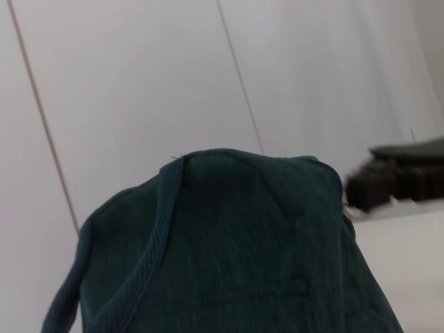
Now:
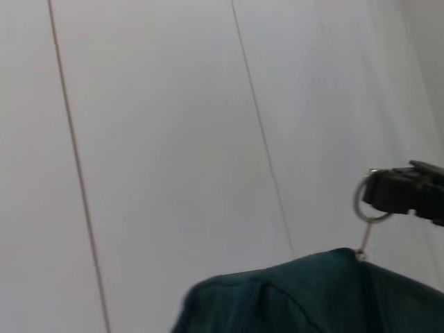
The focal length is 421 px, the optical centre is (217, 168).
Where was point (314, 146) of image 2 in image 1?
[284, 65]
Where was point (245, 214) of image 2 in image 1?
[214, 136]
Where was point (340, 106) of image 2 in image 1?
[310, 21]
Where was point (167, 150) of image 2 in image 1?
[126, 73]
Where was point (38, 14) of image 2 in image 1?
out of view
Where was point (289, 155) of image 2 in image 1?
[258, 74]
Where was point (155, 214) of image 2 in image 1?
[118, 138]
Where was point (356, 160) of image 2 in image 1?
[328, 77]
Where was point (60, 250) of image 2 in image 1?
[21, 176]
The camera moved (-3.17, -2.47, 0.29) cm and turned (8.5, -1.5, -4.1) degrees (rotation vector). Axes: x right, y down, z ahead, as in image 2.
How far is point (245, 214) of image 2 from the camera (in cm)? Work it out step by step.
In image 1: (214, 136)
Lens distortion: small
Without the rotation = (214, 136) rotated by (-8.5, 1.5, 4.1) degrees = (225, 199)
Disparity in x = 225 - 245 = -20 px
Pixels from centre = 225 - 217 = 8 px
Depth = (focal length * move right - pixels from centre * move ahead) / disparity = (421 * (-3.17) - 8 * 0.29) / (-20) = (-1334.57 - 2.32) / (-20) = -1336.89 / (-20) = 66.8 cm
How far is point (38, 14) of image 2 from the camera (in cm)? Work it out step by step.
In image 1: out of view, so can't triangulate
Depth by eye: about 49.5 cm
